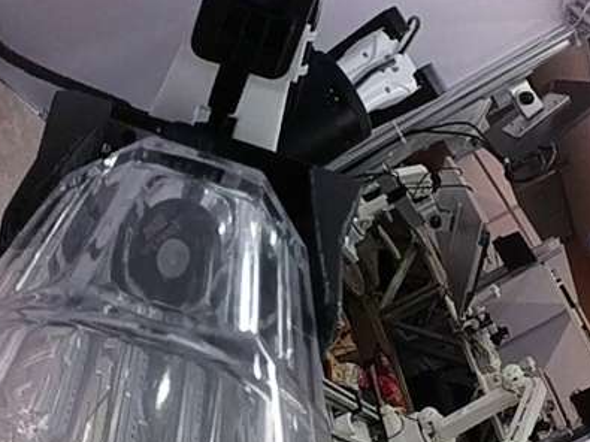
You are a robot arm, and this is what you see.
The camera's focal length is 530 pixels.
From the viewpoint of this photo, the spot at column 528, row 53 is 77.3 cm away.
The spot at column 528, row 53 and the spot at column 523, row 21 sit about 5.9 cm from each other.
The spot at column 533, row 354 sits 353.0 cm from the camera.
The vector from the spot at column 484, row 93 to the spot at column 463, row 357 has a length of 304.7 cm.
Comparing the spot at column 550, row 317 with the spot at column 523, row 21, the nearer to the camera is the spot at column 523, row 21.
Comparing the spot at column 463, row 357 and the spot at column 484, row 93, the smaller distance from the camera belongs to the spot at column 484, row 93.
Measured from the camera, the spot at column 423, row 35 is 73.3 cm away.
